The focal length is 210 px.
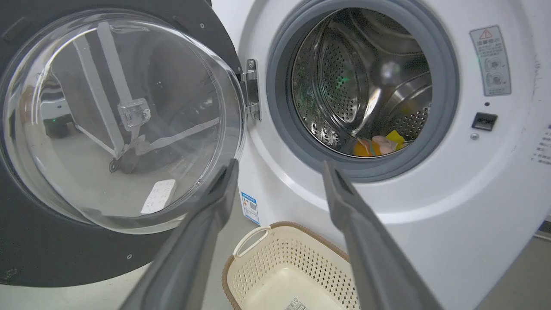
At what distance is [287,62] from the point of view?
44.0 centimetres

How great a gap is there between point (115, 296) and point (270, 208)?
1.612 feet

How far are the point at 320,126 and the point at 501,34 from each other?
552mm

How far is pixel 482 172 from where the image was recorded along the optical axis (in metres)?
0.279

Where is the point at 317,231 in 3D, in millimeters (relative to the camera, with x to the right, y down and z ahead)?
(109, 198, 529)

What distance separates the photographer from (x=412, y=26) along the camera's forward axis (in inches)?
10.51

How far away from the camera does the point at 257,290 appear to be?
547 millimetres

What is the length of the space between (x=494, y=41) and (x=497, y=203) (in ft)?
0.670

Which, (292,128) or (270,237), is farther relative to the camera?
(270,237)

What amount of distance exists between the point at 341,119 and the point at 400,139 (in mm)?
238

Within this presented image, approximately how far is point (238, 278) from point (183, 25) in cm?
54.6

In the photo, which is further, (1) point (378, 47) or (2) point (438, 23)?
(1) point (378, 47)

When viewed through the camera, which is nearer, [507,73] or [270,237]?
[507,73]

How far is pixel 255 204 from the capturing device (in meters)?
0.672

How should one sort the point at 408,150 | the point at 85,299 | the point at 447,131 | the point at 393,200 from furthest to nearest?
the point at 85,299, the point at 393,200, the point at 408,150, the point at 447,131

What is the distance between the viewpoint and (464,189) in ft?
0.982

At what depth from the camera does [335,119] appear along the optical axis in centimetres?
79.3

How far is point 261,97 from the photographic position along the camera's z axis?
0.497 metres

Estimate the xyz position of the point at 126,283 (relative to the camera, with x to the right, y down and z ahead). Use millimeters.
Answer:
(-430, 380, 591)

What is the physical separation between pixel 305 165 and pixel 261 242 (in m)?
0.233

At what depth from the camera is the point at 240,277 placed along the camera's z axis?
0.505 metres

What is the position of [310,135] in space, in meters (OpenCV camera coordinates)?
(0.092, -0.045, 0.542)

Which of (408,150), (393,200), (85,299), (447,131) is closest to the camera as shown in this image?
(447,131)
